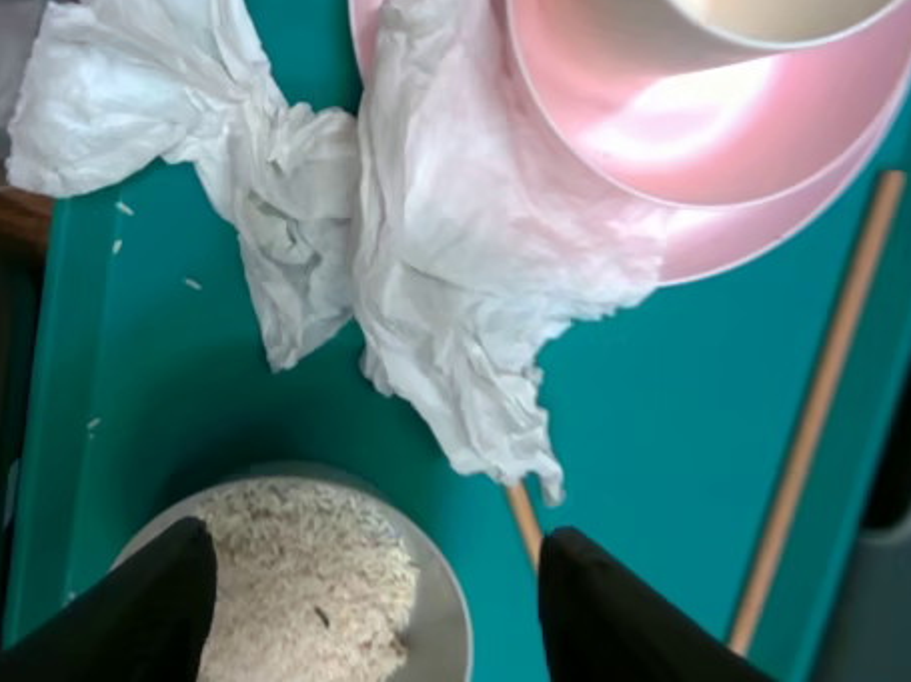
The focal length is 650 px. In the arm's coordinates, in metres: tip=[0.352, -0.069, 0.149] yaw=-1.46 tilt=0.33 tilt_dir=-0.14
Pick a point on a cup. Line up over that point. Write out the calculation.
Cup: pixel (651, 19)
Going straight down, the gripper lands at: (344, 363)
Gap right in the image ≈ 0.068 m
Gap up in the image ≈ 0.097 m
Image right, in the arm's axes = (cos(yaw), sin(yaw)) = (cos(-1.46), sin(-1.46)) = (0.111, -0.994)
Image up, in the arm's axes = (-sin(yaw), cos(yaw)) = (0.994, 0.111)
Move = gap right × image right + gap up × image up = 0.068 × (0.111, -0.994) + 0.097 × (0.994, 0.111) = (0.104, -0.057) m
Target = tip + move = (0.352, -0.069) + (0.104, -0.057) = (0.456, -0.126) m
Distance to move = √(0.104² + (-0.057)²) = 0.119 m
Lined up already (within 0.02 m)? 0.119 ≥ 0.02, so no
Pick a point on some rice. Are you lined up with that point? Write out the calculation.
Rice: pixel (319, 573)
Going straight down, the gripper lands at: (344, 363)
Gap right in the image ≈ -0.010 m
Gap up in the image ≈ -0.076 m
Image right, in the arm's axes = (cos(yaw), sin(yaw)) = (cos(-1.46), sin(-1.46)) = (0.111, -0.994)
Image up, in the arm's axes = (-sin(yaw), cos(yaw)) = (0.994, 0.111)
Move = gap right × image right + gap up × image up = -0.010 × (0.111, -0.994) + (-0.076) × (0.994, 0.111) = (-0.077, 0.002) m
Target = tip + move = (0.352, -0.069) + (-0.077, 0.002) = (0.275, -0.067) m
Distance to move = √((-0.077)² + 0.002²) = 0.077 m
Lined up (within 0.02 m)? 0.077 ≥ 0.02, so no
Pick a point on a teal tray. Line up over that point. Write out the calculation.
Teal tray: pixel (679, 379)
Going straight down, the gripper lands at: (344, 363)
Gap right in the image ≈ 0.127 m
Gap up in the image ≈ -0.006 m
Image right, in the arm's axes = (cos(yaw), sin(yaw)) = (cos(-1.46), sin(-1.46)) = (0.111, -0.994)
Image up, in the arm's axes = (-sin(yaw), cos(yaw)) = (0.994, 0.111)
Move = gap right × image right + gap up × image up = 0.127 × (0.111, -0.994) + (-0.006) × (0.994, 0.111) = (0.008, -0.127) m
Target = tip + move = (0.352, -0.069) + (0.008, -0.127) = (0.360, -0.196) m
Distance to move = √(0.008² + (-0.127)²) = 0.127 m
Lined up already (within 0.02 m)? 0.127 ≥ 0.02, so no
